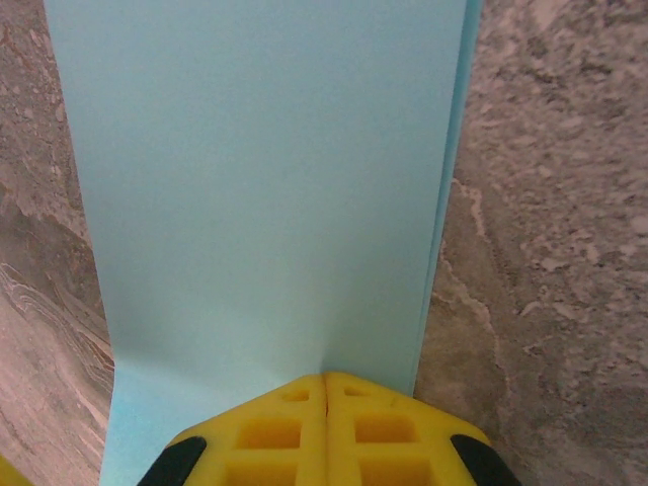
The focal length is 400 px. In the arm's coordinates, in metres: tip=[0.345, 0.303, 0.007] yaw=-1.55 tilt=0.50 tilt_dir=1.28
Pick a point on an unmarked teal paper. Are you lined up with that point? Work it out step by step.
Unmarked teal paper: pixel (266, 144)
Where the gripper would land: (330, 392)
Error right in the picture ≈ -0.013 m
Error up in the picture ≈ 0.057 m
Picture right, in the arm's axes = (cos(yaw), sin(yaw)) = (cos(-1.55), sin(-1.55)) = (0.021, -1.000)
Picture up, in the arm's axes = (-sin(yaw), cos(yaw)) = (1.000, 0.021)
Move = error right × picture right + error up × picture up = -0.013 × (0.021, -1.000) + 0.057 × (1.000, 0.021) = (0.057, 0.014) m
New position = tip + move = (0.345, 0.303) + (0.057, 0.014) = (0.402, 0.317) m
Distance to move = √(0.057² + 0.014²) = 0.059 m
Lined up (within 0.02 m)? 0.059 ≥ 0.02, so no
